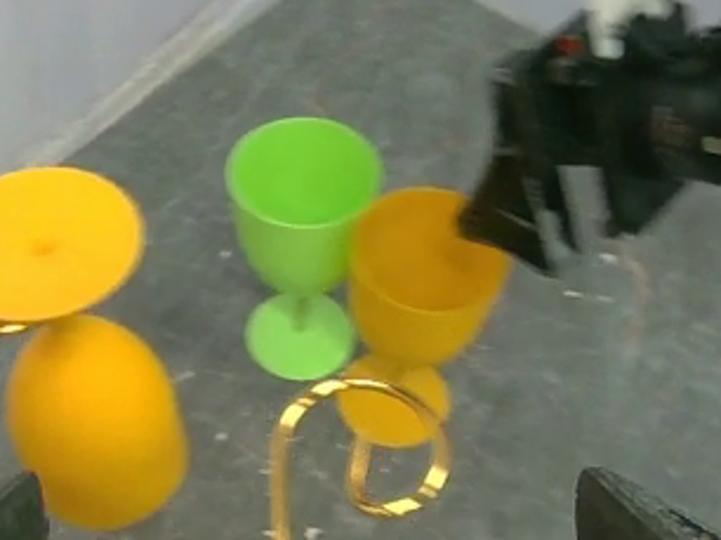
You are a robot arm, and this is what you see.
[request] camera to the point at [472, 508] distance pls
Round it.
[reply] 23 in
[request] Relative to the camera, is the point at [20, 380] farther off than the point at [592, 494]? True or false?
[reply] true
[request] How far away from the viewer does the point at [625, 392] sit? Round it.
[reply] 25 in
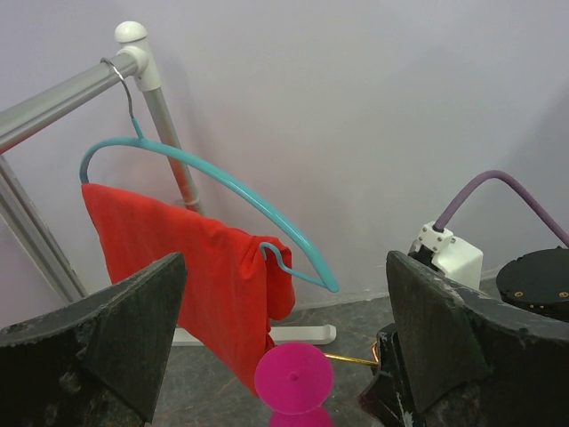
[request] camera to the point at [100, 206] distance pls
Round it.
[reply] 17 in
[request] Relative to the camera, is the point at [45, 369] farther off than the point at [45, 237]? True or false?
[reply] false
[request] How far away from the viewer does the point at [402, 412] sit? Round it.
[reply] 11 in
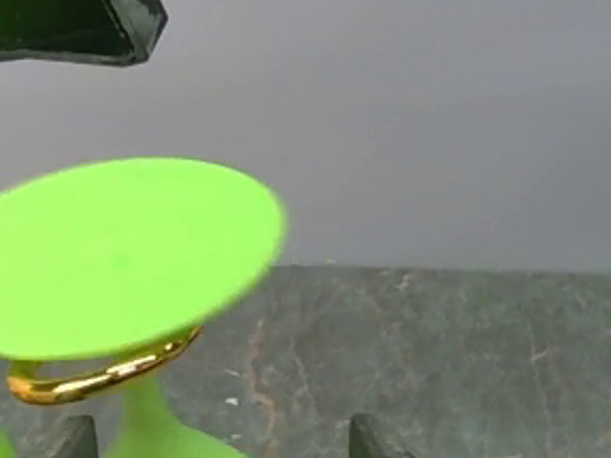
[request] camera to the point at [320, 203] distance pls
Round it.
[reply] 30 in
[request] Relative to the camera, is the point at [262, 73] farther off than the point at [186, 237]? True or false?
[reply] true
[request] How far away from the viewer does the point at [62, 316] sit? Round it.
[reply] 6 in
